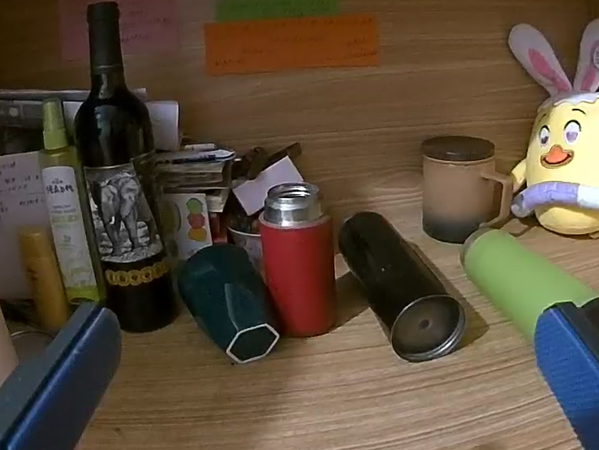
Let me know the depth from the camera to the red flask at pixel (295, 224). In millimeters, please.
390 millimeters
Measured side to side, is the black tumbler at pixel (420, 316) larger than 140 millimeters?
no
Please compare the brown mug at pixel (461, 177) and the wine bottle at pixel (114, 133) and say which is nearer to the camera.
the wine bottle
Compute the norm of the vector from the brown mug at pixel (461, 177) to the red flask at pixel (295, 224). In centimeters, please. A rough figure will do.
25 centimeters
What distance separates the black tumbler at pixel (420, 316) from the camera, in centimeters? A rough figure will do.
37 centimeters
